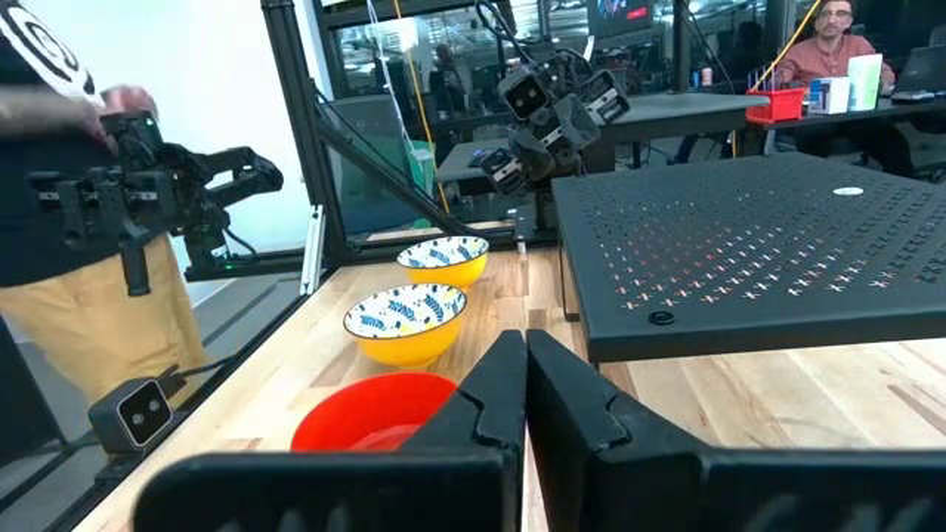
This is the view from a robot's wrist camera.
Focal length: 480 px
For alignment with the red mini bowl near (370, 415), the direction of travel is left.
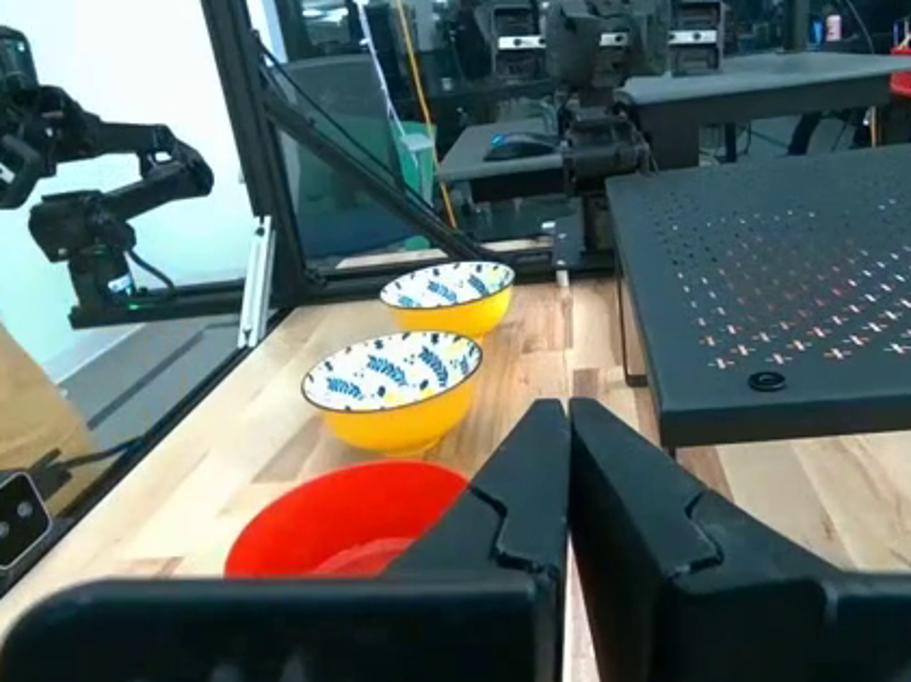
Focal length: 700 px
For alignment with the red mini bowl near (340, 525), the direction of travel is left.
